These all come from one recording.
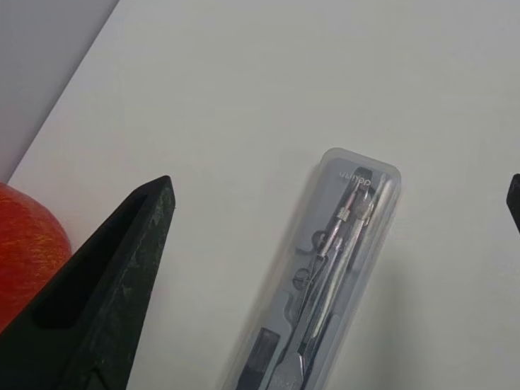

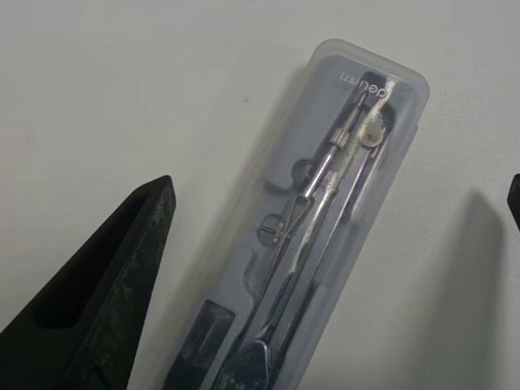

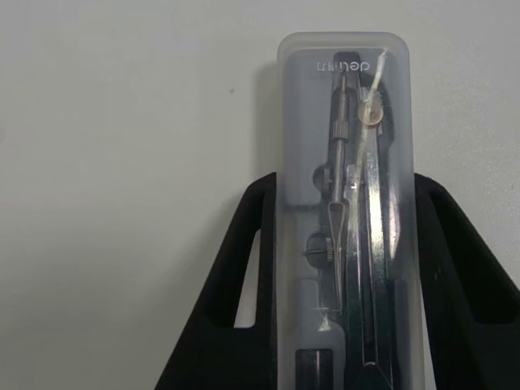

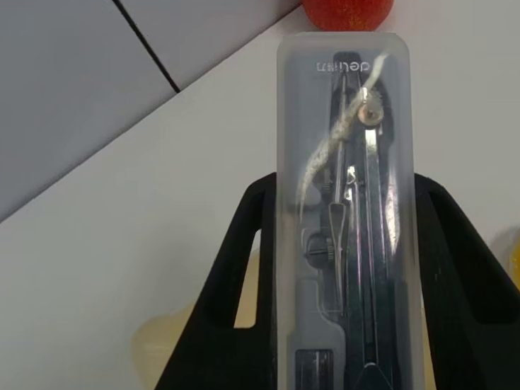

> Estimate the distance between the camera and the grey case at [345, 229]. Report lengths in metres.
approximately 0.111 metres
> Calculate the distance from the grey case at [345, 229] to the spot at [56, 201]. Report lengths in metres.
approximately 0.335 metres
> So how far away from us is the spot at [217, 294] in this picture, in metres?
approximately 0.091 metres
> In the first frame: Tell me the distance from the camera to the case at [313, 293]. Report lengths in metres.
approximately 0.191 metres
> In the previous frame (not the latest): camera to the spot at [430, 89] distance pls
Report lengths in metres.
approximately 0.135 metres
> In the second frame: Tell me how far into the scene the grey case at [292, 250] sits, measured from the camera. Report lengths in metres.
approximately 0.128 metres
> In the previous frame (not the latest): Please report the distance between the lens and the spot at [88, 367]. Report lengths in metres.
approximately 0.131 metres
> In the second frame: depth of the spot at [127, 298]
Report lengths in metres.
approximately 0.092 metres
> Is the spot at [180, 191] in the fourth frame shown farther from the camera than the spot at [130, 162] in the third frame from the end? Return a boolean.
true
